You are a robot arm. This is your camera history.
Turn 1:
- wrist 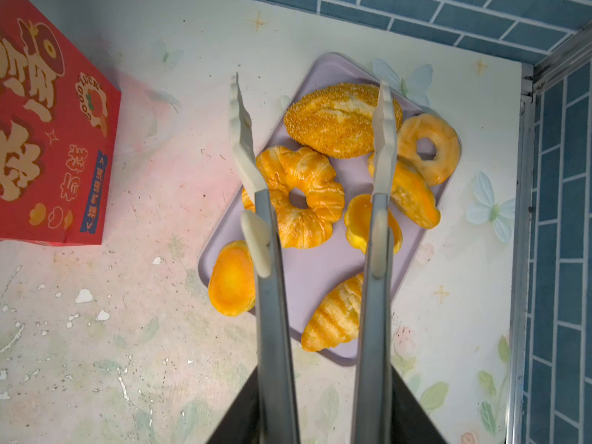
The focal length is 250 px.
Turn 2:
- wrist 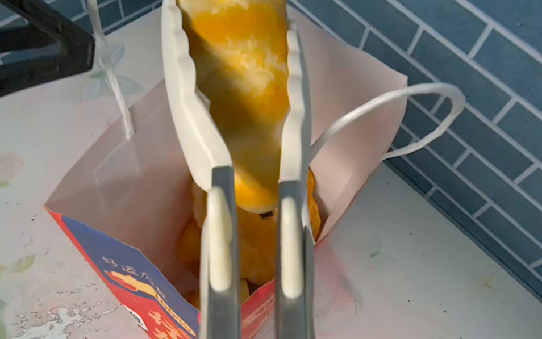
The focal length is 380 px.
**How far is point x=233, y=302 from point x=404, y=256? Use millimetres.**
Approximately 476 mm

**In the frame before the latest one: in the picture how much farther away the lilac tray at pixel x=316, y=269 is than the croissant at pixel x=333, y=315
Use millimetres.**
Approximately 51 mm

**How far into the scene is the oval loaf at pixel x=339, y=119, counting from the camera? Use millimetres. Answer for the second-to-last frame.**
Approximately 329 mm

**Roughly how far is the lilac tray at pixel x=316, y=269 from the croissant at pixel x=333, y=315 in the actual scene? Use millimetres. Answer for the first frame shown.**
Approximately 71 mm

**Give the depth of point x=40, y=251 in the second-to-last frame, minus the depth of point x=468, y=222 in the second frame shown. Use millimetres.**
-179 mm

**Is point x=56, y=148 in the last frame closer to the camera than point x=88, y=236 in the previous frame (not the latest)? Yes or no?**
No

